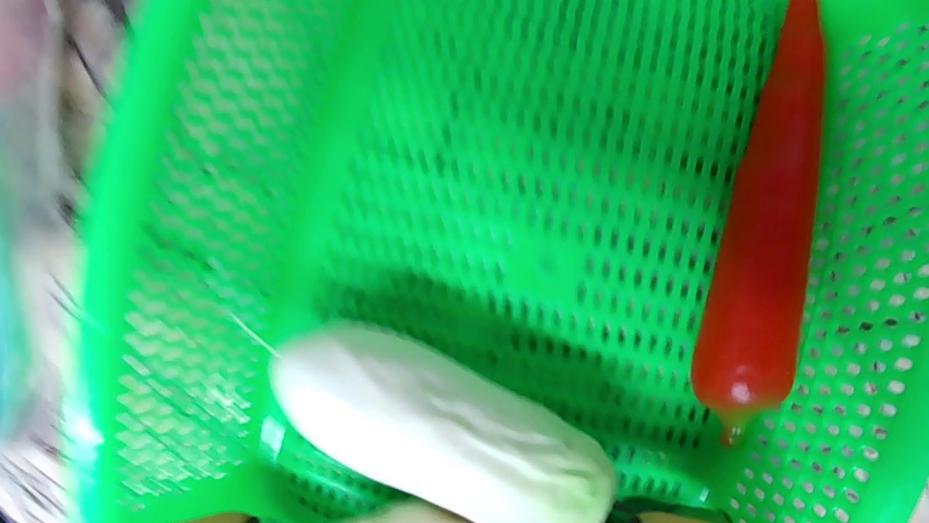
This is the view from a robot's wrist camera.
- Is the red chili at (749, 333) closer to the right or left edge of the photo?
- Right.
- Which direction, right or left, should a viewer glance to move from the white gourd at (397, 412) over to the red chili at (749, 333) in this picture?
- Right.
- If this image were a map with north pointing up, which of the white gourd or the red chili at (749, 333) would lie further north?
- The red chili.
